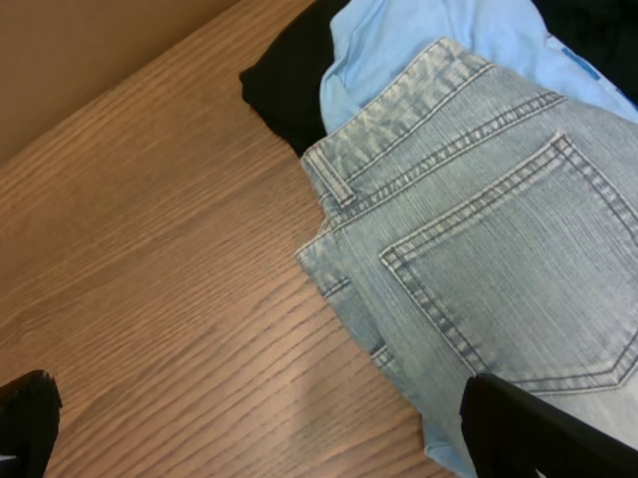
> From the tips of the fingers, how far is it to the denim shorts at [495, 258]? Answer in mm. Roughly is fine. Number only.
215
> Should you shift left or right to be lined up with the sky-blue garment at [383, 28]?
right
> What's the planar correction from the current tool axis to the black garment at [282, 80]? Answer in mm. Roughly is fine. Number only. Count right and up as positive.
16, 43
> I need the approach-axis distance from the fingertips to the black garment at [282, 80]. Answer in mm. Roughly is fine. Number only.
290
